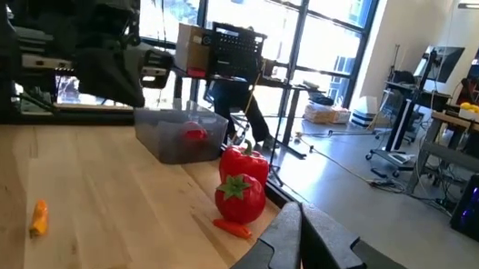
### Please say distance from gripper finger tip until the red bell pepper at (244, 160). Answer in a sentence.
Right now, the red bell pepper at (244, 160) is 343 millimeters from the gripper tips.

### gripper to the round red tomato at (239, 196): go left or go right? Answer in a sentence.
For alignment with the round red tomato at (239, 196), the direction of travel is left.

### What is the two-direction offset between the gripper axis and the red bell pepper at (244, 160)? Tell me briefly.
Go 61 millimeters to the left and 95 millimeters down.

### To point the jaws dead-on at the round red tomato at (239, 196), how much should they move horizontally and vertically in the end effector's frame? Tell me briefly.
It's 60 millimeters to the left and 118 millimeters down.

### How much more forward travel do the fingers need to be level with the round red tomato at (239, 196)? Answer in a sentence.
The approach depth from the fingertips to the round red tomato at (239, 196) is about 248 millimeters.

